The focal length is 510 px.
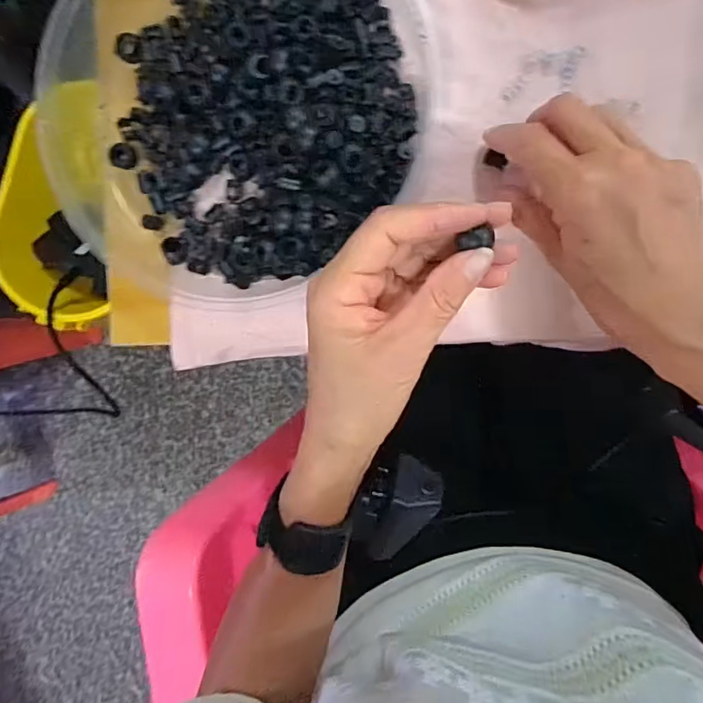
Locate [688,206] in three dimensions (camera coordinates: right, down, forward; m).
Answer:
(0.148, -0.064, 0.205)

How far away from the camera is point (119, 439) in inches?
38.71

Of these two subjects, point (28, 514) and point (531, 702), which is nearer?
point (531, 702)

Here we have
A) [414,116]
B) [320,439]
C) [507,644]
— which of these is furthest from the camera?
[507,644]

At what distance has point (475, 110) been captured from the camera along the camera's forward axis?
0.280m

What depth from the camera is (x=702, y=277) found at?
0.691 ft

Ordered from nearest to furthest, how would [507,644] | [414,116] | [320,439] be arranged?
1. [320,439]
2. [414,116]
3. [507,644]

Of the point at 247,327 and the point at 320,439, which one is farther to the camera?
the point at 247,327

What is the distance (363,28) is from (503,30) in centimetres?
8.2

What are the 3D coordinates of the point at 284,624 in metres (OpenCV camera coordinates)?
(-0.036, 0.156, 0.327)

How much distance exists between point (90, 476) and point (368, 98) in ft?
3.044

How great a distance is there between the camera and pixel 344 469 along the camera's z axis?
25.3cm

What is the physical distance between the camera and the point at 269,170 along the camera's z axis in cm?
30.7

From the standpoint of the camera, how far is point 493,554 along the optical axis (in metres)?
0.360

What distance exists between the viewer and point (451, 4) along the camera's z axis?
0.895ft

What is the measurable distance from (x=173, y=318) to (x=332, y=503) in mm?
163

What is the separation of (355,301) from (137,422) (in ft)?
2.761

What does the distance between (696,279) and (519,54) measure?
0.163 m

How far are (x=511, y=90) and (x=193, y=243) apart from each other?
0.216 m

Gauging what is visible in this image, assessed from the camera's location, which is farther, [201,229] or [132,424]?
[132,424]

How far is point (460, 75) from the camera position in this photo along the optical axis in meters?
0.279

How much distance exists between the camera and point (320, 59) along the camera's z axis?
285mm

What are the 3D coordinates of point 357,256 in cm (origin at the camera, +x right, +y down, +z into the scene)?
(0.3, -4.3, 22.0)
